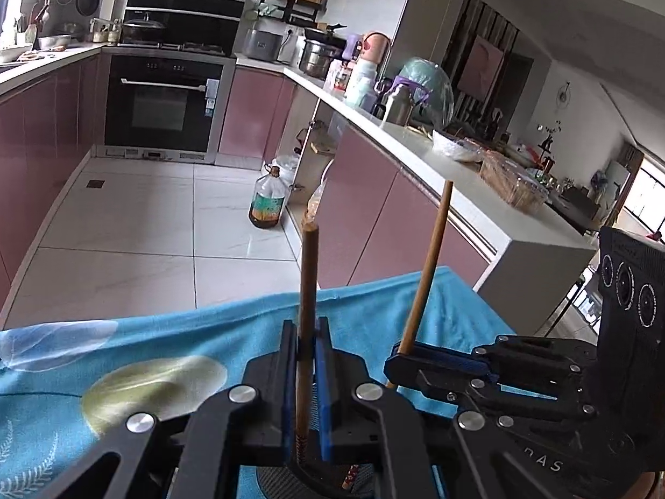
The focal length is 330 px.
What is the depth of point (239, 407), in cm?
8.1
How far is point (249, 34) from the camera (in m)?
1.90
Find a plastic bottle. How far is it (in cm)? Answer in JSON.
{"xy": [268, 198], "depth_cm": 173.7}
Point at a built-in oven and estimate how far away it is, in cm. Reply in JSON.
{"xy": [166, 103], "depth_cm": 191.8}
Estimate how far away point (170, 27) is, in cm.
188.5
